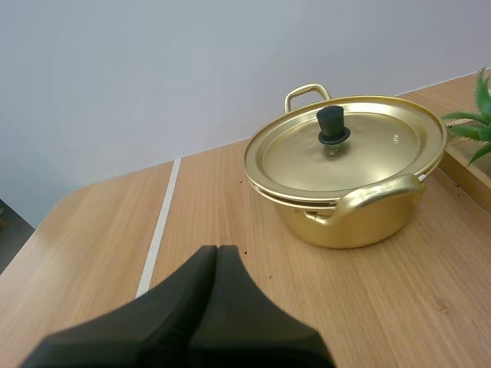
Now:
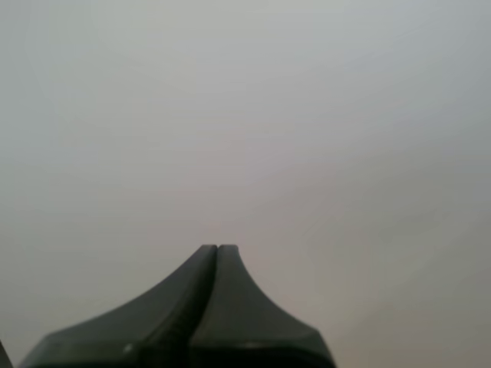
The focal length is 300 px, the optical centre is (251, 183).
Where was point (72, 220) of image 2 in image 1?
out of view
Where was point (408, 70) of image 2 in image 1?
out of view
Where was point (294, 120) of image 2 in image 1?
out of view
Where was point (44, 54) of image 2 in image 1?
out of view
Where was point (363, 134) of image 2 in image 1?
out of view
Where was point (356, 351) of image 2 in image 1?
[316, 42]
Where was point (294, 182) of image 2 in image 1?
out of view
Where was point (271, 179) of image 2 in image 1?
out of view
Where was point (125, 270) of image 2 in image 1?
out of view
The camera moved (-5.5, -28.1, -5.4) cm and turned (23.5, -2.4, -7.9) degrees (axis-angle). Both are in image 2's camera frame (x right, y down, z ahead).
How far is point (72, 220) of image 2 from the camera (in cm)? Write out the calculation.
Match in image 1: out of view, so can't triangulate
Depth by eye ≈ 44.9 cm
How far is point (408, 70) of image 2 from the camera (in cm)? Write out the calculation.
Match in image 1: out of view, so can't triangulate
Depth by eye ≈ 38.2 cm
